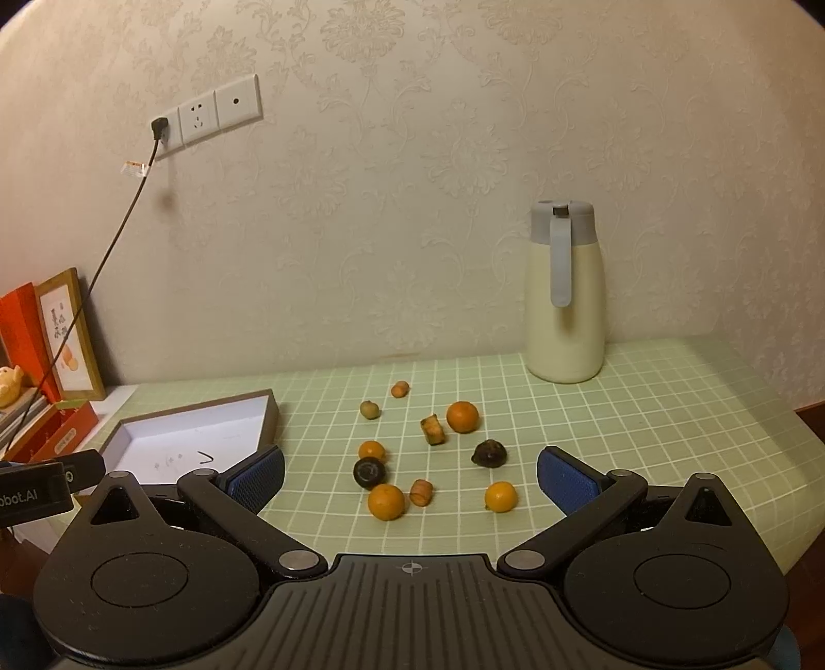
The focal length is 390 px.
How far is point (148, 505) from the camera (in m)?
0.064
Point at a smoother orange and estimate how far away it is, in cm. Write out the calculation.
Position in the image: (385, 503)
Edge pixels: (367, 502), (404, 502)
Apparent span = 404 - 367 = 37 px
Real span ≈ 3.8 cm
Depth = focal length × real span / apparent span = 390 × 3.8 / 37 = 40.1 cm
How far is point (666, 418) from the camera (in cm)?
44.9
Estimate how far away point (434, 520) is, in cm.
38.0
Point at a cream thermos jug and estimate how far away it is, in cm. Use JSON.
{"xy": [565, 317], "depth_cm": 51.3}
